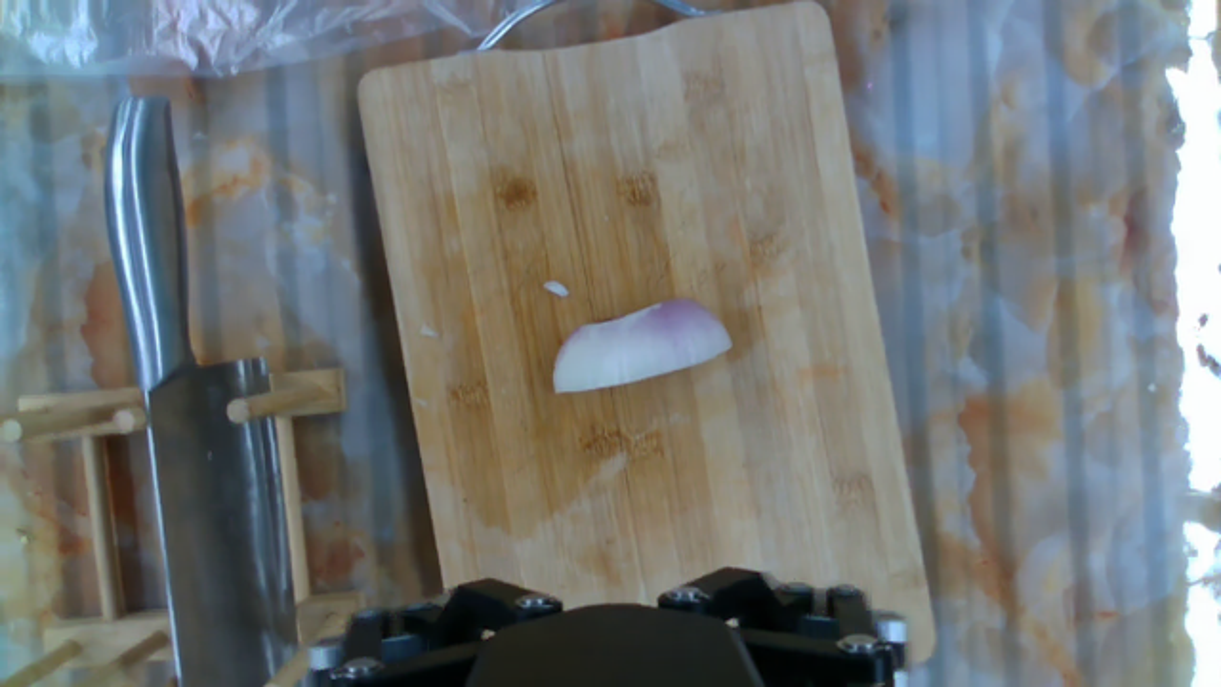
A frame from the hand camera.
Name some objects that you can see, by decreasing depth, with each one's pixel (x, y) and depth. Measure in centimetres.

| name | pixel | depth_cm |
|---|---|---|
| wooden cutting board | [523, 199] | 42.7 |
| wooden rack | [115, 642] | 42.6 |
| red onion piece | [662, 338] | 40.1 |
| metal kitchen knife | [224, 539] | 40.0 |

